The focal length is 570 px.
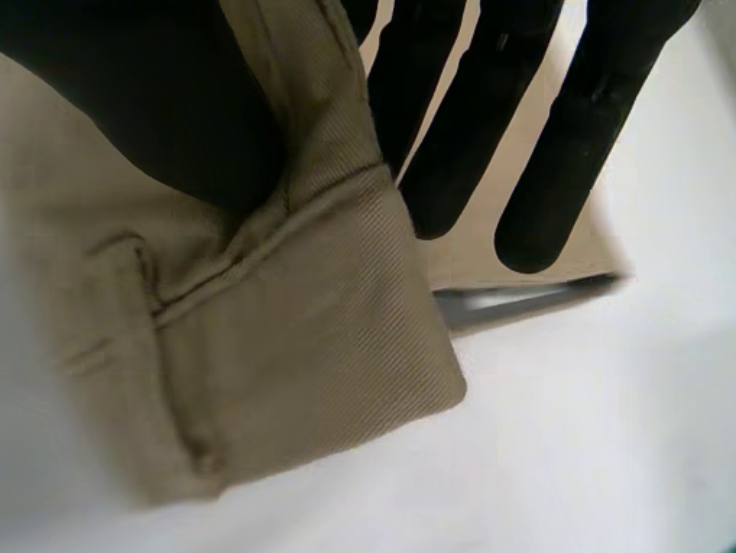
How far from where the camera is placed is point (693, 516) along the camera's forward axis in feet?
1.079

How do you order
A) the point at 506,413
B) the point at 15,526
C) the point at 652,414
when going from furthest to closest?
the point at 652,414 → the point at 506,413 → the point at 15,526

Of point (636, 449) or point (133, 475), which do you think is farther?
point (636, 449)

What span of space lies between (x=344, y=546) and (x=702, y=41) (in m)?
0.621

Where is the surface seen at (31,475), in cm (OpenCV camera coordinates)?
(-8.9, 5.3, 14.9)

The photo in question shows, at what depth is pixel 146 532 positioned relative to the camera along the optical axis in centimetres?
16.2

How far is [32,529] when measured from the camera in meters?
0.146

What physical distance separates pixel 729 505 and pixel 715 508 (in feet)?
0.062

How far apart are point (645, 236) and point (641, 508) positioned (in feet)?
0.573

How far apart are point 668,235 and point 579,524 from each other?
9.02 inches

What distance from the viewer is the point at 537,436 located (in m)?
0.270

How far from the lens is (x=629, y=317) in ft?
1.132

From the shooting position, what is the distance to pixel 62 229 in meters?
0.159

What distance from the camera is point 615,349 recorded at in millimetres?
327

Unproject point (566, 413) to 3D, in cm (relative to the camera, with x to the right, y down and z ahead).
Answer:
(9.8, 6.8, 28.7)

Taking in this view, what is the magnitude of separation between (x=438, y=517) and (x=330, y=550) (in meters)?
0.050

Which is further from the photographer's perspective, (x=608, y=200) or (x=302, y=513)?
(x=608, y=200)

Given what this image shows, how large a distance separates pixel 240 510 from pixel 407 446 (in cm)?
7.1

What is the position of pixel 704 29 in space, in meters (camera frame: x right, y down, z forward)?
(0.361, -0.264, 0.604)

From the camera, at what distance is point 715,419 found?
37.4 cm

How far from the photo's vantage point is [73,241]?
15.9 cm

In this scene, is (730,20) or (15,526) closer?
(15,526)

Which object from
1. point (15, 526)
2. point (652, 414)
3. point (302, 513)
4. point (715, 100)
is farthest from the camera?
point (715, 100)
